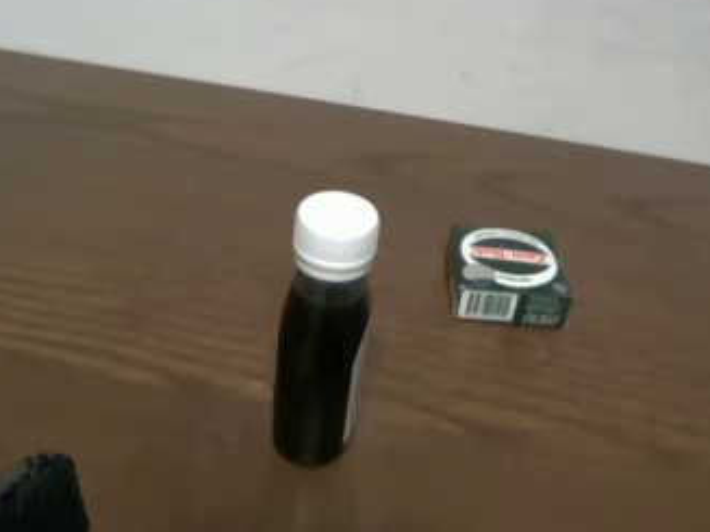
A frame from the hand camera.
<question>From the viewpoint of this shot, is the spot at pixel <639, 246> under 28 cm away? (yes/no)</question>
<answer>no</answer>
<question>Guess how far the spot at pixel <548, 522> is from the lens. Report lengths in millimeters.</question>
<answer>287 mm</answer>
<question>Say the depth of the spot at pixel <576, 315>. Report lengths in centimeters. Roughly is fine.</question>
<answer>40 cm</answer>
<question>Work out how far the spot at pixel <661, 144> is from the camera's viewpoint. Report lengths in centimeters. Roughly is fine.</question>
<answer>59 cm</answer>
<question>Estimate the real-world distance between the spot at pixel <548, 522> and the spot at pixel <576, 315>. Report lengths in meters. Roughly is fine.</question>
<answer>0.15 m</answer>
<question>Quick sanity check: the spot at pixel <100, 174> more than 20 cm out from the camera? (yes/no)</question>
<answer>yes</answer>
